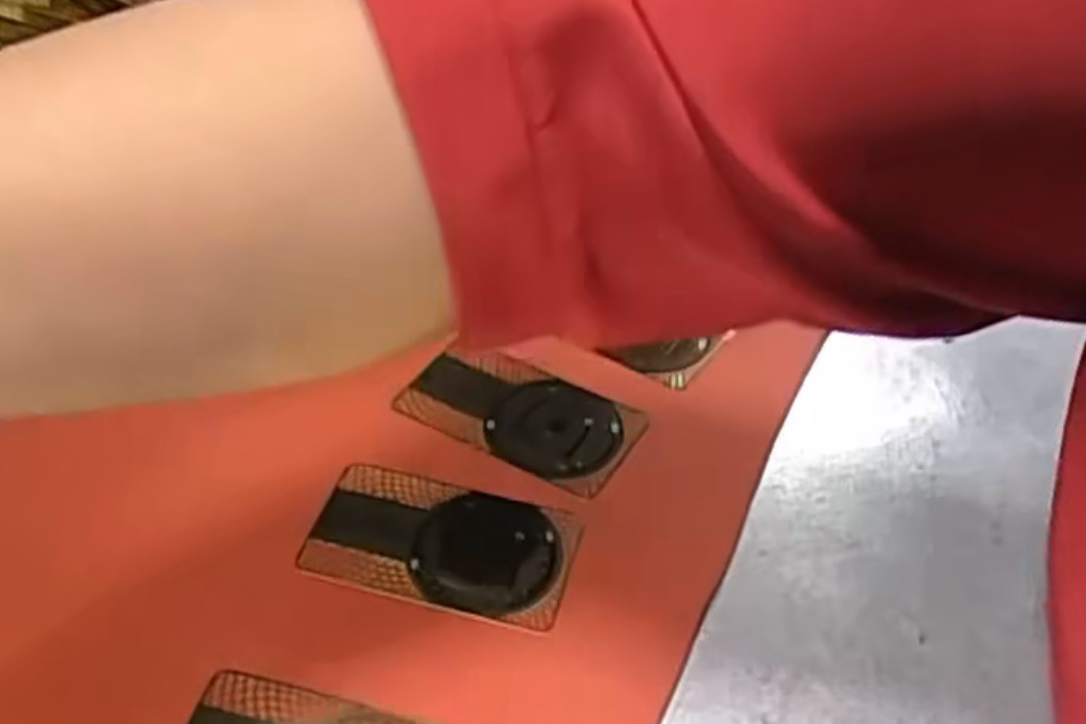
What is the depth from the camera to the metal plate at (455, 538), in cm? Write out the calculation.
Edge pixels: (317, 516), (567, 578)
Actual span parallel to the image plane ≈ 8.6 cm
Span in the image = √((567 − 317)² + (578 − 516)²) = 258 px
Focal length ≈ 1060 px
Depth = focal length × actual span / span in the image = 1060 × 8.6 / 258 = 35.3 cm
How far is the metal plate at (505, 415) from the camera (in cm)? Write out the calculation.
Edge pixels: (417, 373), (622, 461)
Actual span parallel to the image plane ≈ 8.2 cm
Span in the image = √((622 − 417)² + (461 − 373)²) = 223 px
Depth = focal length × actual span / span in the image = 1060 × 8.2 / 223 = 39.0 cm
